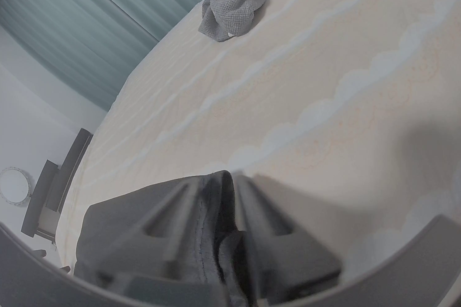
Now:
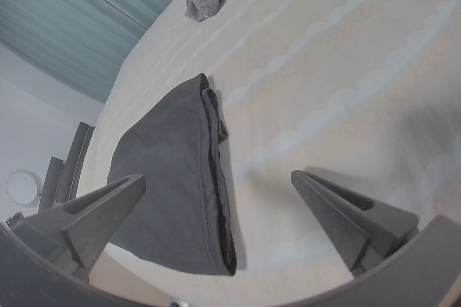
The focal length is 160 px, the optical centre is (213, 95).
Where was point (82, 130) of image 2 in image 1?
[82, 137]
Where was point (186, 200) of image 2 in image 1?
out of view
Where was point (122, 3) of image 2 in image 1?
[135, 12]
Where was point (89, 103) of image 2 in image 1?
[93, 110]
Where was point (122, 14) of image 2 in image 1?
[134, 22]
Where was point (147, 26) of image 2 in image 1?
[160, 38]
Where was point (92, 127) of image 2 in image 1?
[92, 136]
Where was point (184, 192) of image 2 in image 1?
out of view
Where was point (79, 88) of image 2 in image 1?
[84, 93]
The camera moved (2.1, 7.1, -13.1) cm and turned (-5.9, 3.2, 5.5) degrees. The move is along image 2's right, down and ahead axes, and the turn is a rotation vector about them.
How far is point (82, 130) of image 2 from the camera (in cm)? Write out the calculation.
Same point in image 1: (82, 137)
Lens distortion: too large to triangulate
Depth ≈ 193.9 cm
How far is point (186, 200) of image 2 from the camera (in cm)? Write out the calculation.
Same point in image 1: out of view, so can't triangulate
Depth ≈ 14.3 cm
